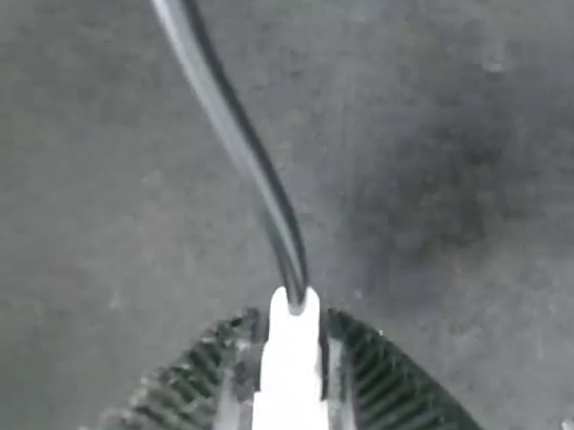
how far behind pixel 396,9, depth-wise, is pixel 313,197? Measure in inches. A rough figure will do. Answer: About 1 inch
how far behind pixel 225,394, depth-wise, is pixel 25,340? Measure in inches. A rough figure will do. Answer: About 3 inches
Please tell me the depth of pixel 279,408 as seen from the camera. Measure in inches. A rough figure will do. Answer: About 5 inches
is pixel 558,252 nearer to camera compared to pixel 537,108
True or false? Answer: False
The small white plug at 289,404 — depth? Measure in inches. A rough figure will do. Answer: About 5 inches
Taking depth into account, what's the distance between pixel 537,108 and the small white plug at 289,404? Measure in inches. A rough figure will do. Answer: About 3 inches
